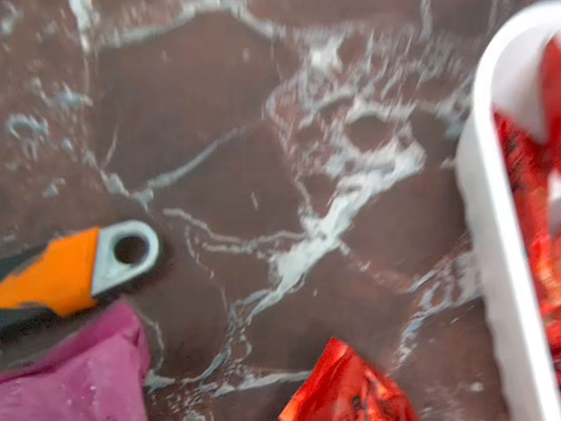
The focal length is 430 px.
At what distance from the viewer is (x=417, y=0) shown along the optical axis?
0.795 feet

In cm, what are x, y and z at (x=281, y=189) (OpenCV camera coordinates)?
(0.2, -0.9, 22.0)

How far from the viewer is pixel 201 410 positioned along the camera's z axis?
19.8 cm

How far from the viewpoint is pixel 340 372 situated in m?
0.183

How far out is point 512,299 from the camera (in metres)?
0.140

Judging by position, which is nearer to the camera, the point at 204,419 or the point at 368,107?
the point at 204,419

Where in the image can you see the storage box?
[488,243]

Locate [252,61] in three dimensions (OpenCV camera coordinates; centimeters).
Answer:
(-1.1, -7.1, 23.9)

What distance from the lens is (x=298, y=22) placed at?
9.56 inches

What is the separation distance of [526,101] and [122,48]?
0.198 m

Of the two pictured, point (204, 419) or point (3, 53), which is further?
point (3, 53)

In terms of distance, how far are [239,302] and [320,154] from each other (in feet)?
0.252

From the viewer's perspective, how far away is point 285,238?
213mm

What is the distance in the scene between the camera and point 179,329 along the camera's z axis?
0.680 feet

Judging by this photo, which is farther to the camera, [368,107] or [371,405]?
[368,107]

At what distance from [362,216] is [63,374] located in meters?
0.126

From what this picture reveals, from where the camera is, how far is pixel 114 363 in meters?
0.157

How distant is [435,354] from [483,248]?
0.053 meters
